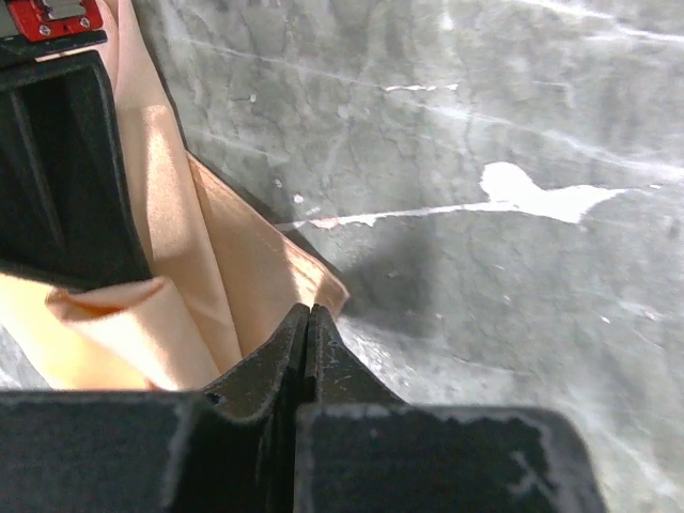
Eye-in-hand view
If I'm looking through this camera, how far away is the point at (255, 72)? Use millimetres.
I'd say 150 mm.

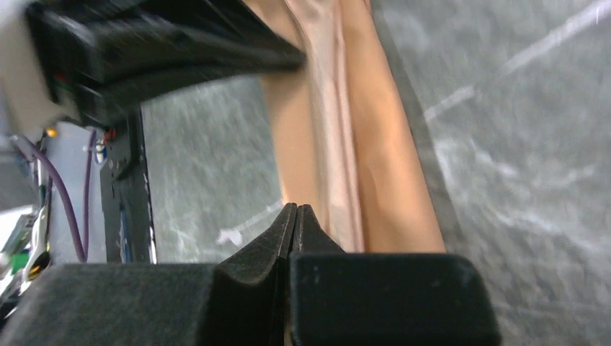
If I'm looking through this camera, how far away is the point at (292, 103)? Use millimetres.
I'd say 205 mm.

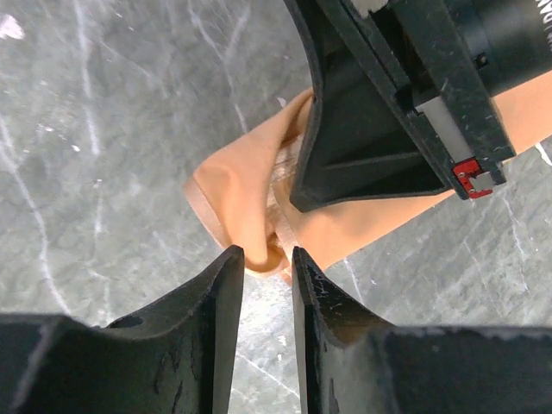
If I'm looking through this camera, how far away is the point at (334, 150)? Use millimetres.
I'd say 158 mm.

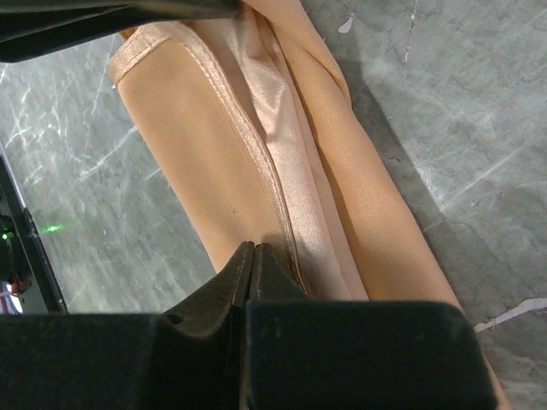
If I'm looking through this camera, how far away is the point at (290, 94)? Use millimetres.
I'd say 129 mm.

